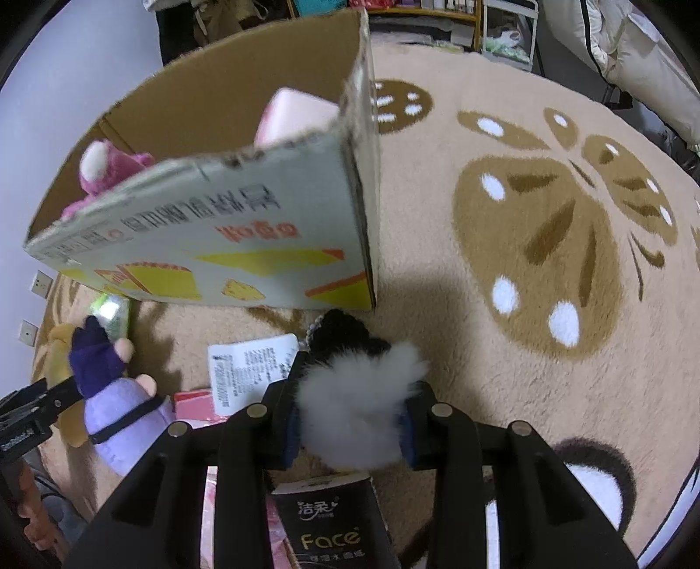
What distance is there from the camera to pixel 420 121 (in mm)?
194

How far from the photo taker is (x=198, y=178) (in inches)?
1.94

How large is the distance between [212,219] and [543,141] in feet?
0.891

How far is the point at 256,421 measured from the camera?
0.216 feet

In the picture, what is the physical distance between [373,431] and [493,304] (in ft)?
0.326

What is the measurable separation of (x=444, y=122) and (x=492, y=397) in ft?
0.702

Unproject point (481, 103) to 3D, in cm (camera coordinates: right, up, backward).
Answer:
(13.6, 19.1, -20.2)

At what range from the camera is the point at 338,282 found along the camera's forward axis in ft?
0.355

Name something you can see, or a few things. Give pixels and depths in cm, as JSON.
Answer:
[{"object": "plush beige rug", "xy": [502, 341], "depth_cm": 12.6}]

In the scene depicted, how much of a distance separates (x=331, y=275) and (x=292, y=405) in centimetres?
4.9

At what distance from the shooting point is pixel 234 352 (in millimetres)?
134

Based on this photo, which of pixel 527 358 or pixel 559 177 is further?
pixel 559 177

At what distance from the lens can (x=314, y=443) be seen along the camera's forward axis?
0.249 feet

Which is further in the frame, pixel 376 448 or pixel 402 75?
pixel 402 75

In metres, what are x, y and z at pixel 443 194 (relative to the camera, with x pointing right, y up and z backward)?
(0.062, 0.063, -0.162)

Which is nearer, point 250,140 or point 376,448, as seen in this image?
point 376,448

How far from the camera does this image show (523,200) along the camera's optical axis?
0.502 ft

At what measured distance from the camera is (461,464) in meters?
0.050
